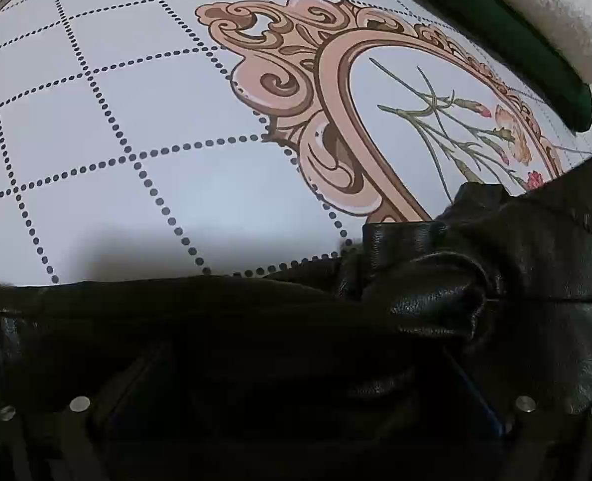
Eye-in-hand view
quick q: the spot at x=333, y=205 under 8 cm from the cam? no
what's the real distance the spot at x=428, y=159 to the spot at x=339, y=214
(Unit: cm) 8.5 cm
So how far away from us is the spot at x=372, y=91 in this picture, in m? 0.192 m
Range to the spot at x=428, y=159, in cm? 19.4 cm
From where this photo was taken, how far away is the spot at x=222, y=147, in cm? 15.2 cm
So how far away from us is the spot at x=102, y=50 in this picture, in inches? 5.6 in
